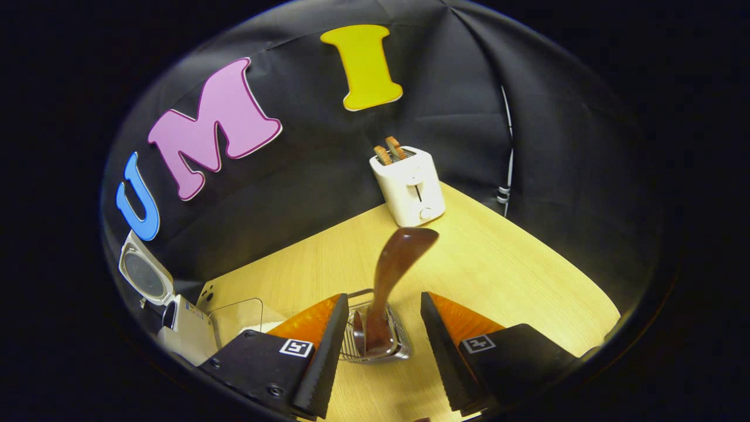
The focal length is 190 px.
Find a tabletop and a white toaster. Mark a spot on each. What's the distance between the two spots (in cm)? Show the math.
Tabletop: at (527, 281), depth: about 19.9 cm
White toaster: at (410, 184), depth: about 34.0 cm
Gap across the image: about 24.7 cm
Depth gap = 34.0 - 19.9 = 14.1 cm
Straight-line distance = sqrt(gap across the image^2 + depth gap^2) = sqrt(24.7^2 + 14.1^2) = 28.4 cm
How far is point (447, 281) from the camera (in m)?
0.271
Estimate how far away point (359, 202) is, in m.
0.558
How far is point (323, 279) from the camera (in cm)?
38.5
